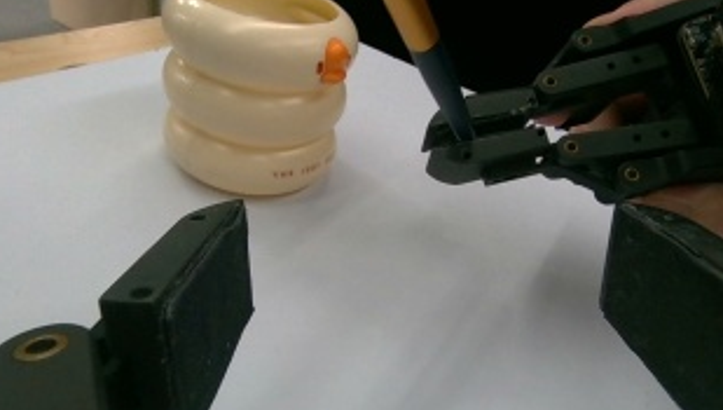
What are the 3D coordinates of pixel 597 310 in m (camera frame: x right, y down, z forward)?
(0.133, 0.059, 0.280)

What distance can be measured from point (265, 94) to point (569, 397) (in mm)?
207

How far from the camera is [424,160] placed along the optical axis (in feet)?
1.227

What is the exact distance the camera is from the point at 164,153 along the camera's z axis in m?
0.313

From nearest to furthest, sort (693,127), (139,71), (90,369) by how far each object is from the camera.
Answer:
(90,369)
(693,127)
(139,71)

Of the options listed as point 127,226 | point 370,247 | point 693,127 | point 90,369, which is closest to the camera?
point 90,369

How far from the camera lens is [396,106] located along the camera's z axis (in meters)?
0.436

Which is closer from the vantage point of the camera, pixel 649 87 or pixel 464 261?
pixel 649 87

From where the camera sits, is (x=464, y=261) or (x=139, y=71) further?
(x=139, y=71)

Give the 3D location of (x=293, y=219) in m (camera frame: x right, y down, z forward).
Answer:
(-0.038, 0.008, 0.290)

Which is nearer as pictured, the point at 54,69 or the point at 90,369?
the point at 90,369

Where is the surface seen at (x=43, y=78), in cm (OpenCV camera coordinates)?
(-21.7, -8.6, 35.5)

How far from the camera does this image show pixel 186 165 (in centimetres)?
28.9

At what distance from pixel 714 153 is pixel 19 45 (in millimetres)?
489

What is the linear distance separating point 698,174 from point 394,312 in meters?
0.141

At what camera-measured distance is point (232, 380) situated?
0.200 metres

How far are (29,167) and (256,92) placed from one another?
132 mm

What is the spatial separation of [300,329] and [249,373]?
32mm

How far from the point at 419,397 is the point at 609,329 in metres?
0.125

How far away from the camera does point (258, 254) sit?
0.856 ft

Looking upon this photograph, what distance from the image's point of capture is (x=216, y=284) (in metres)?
0.085

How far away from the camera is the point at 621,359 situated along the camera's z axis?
253mm

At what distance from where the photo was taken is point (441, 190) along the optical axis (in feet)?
1.137
